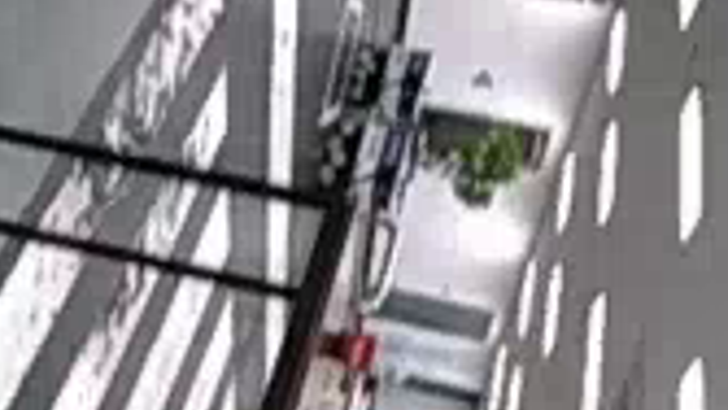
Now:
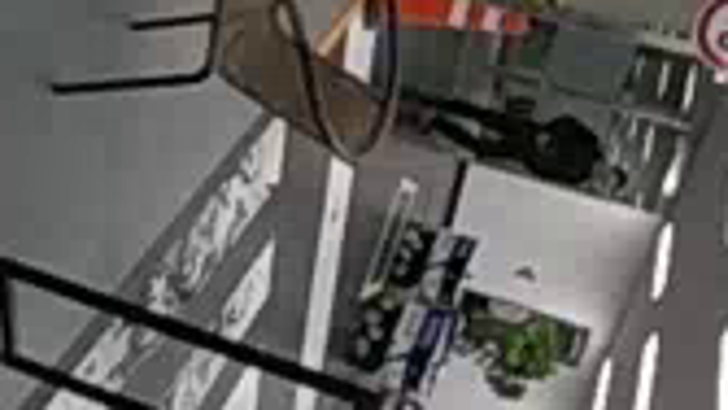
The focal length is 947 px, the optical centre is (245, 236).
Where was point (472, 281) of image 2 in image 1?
[430, 95]
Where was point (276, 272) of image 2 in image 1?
[232, 105]
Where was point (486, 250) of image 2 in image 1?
[440, 63]
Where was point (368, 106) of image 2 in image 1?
out of view
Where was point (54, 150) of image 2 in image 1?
out of view
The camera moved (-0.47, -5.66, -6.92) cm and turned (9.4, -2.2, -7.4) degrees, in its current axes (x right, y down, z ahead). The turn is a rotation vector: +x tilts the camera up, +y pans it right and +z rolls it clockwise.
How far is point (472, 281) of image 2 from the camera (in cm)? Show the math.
In image 1: (430, 95)
Lens distortion: small
Without the rotation = (430, 95) rotated by (-9.4, 2.2, 7.4) degrees = (473, 278)
Shift in y = 278 − 281 = -3 px, too small to triangulate
Estimated depth ≈ 1009.5 cm
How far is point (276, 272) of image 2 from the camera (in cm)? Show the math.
In image 1: (232, 105)
Lens distortion: small
Without the rotation = (232, 105) rotated by (-9.4, 2.2, 7.4) degrees = (275, 263)
Shift in y = 263 − 272 = -9 px, too small to triangulate
Estimated depth ≈ 487.6 cm
